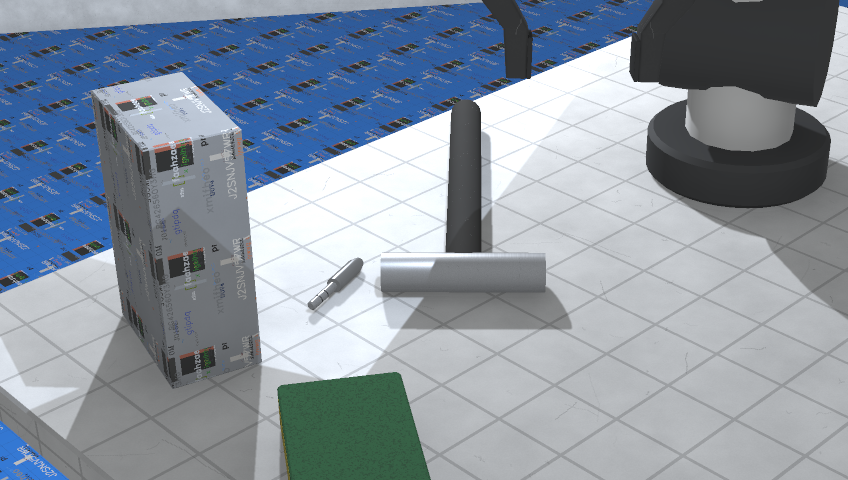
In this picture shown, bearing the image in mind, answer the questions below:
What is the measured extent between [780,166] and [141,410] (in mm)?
497

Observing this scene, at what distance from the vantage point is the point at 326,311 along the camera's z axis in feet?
3.103

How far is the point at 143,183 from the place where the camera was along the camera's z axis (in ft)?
2.648

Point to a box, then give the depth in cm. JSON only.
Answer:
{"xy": [179, 226], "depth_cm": 82.3}

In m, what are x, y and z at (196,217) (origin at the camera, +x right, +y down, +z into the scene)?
(-0.132, -0.013, 0.826)

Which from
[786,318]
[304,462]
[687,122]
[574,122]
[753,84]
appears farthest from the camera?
[574,122]

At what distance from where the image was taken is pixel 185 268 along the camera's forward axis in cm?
83.7

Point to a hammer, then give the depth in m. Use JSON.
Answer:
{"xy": [463, 232], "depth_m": 0.984}

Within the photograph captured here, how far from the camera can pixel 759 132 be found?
1060 mm

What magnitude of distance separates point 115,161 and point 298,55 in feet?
9.408

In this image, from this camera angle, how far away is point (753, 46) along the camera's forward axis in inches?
39.84

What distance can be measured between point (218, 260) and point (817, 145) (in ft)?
1.584

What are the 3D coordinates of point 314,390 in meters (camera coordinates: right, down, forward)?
(-0.063, 0.086, 0.818)

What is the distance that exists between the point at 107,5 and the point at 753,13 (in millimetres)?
3098

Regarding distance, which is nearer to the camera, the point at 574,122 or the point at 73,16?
the point at 574,122

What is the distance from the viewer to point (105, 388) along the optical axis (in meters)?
0.873

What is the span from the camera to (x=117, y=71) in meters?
3.614

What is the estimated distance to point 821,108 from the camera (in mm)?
1217

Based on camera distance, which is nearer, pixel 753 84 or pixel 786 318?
pixel 786 318
